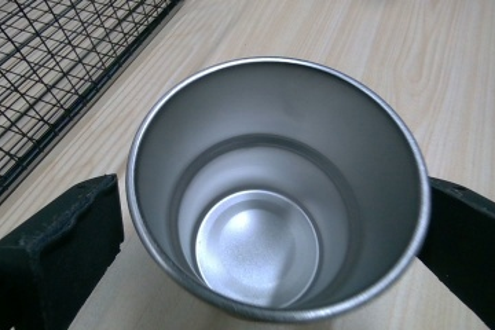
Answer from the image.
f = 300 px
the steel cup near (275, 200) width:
7 cm.
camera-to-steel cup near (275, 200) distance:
14 cm.
